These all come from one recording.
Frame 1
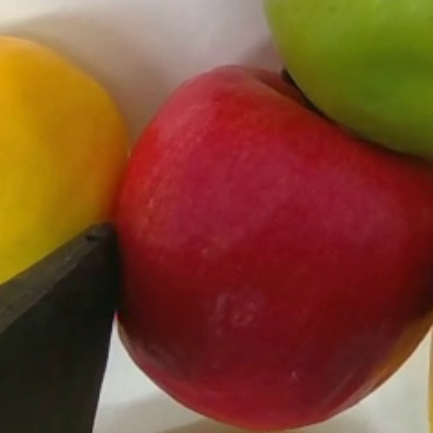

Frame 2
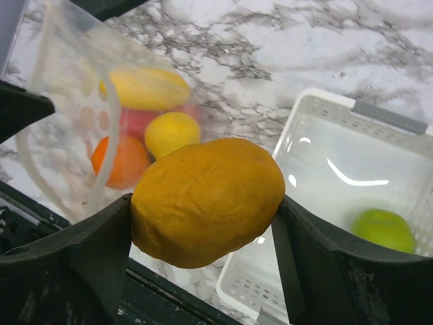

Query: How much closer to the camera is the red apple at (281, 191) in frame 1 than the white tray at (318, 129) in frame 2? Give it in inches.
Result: 10.8 inches
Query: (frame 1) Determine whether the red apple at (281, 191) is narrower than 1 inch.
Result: nope
